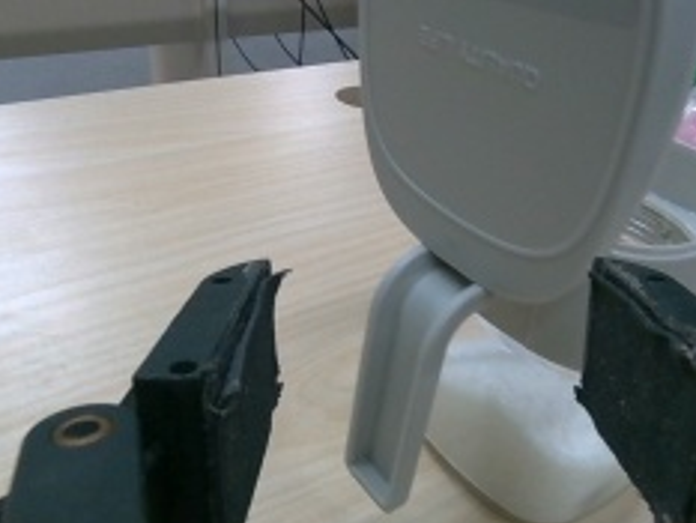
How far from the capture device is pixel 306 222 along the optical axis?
331mm

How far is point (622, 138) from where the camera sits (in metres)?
0.101

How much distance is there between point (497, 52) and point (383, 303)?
6.5cm

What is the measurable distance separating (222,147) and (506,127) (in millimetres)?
302

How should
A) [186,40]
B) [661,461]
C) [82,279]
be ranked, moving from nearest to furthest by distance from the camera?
[661,461], [82,279], [186,40]

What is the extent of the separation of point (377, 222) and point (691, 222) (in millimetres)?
180

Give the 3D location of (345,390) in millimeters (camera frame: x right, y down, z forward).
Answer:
(-1, 47, 238)

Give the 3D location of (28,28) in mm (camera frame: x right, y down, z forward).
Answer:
(-719, -527, 1486)

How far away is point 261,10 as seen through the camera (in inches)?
64.65

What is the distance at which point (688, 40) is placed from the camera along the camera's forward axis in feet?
0.307

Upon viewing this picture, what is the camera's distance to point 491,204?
132mm

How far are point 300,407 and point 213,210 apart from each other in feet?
0.462

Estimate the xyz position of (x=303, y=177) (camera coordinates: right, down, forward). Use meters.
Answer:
(-0.025, -0.048, 0.375)

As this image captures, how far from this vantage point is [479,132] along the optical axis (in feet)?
0.421

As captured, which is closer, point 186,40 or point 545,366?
point 545,366

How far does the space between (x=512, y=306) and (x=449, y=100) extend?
56mm

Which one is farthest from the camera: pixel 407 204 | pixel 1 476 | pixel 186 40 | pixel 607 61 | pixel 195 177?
pixel 186 40

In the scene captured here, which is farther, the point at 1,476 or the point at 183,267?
the point at 183,267

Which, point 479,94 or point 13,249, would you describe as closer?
point 479,94

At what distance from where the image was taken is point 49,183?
13.58 inches

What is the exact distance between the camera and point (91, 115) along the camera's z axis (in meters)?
0.428

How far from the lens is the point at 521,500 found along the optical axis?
0.189 meters

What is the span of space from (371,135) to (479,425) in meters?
0.093
